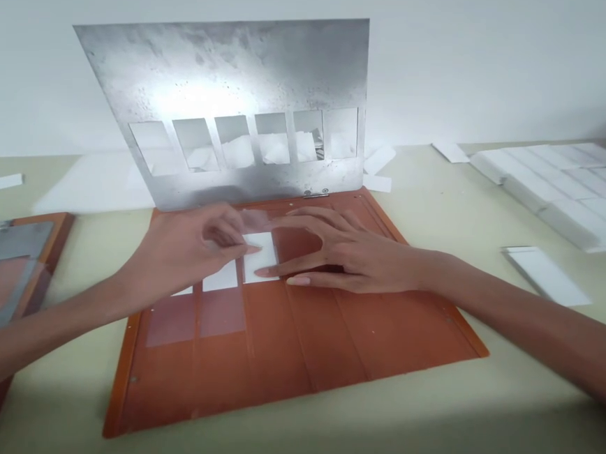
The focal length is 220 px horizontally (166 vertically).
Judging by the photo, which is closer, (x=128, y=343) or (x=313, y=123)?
(x=128, y=343)

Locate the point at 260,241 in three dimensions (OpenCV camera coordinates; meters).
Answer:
(-0.052, 0.023, 0.264)

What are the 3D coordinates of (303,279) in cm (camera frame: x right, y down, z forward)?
(0.0, 6.7, 21.6)

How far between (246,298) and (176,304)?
6.9 cm

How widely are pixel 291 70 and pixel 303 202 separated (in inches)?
7.89

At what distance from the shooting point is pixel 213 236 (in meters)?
0.236

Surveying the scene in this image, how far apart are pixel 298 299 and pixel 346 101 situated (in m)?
0.302

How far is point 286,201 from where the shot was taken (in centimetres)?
31.0

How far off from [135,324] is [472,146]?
652 mm

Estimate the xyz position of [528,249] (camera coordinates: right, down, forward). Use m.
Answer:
(0.275, 0.035, 0.299)

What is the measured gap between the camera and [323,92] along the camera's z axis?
243 millimetres

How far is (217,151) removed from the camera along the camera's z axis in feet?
0.826

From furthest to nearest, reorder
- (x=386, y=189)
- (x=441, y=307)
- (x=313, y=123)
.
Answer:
(x=386, y=189) > (x=313, y=123) > (x=441, y=307)

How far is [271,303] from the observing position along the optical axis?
0.730 ft

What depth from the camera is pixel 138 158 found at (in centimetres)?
23.1

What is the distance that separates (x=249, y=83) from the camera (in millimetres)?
220

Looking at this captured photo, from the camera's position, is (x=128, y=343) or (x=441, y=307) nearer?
(x=128, y=343)

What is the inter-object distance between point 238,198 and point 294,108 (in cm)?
16.1

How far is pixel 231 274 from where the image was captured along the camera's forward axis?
23.6cm

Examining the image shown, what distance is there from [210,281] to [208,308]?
33 mm

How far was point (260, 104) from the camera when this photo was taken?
9.22 inches

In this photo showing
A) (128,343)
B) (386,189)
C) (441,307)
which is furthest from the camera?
(386,189)
